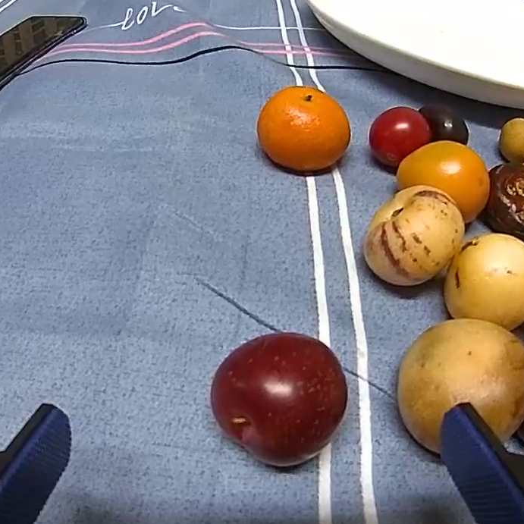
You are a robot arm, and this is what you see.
Q: Suppose the dark red plum stays put and the black phone gets nudged away from it. Seen from the camera, does the black phone slide left or right?
A: left
Q: Sweeping your eyes across this photo in one direction, from which side, right or left, should you start so that the lone mandarin at column 303, row 128 is seen before the black phone?
A: right
Q: If the image is covered over from the top downward, is the lone mandarin at column 303, row 128 hidden before the dark red plum?
A: yes
Q: Reading the image from its top edge downward, does the dark red plum come before the lone mandarin at column 303, row 128?
A: no
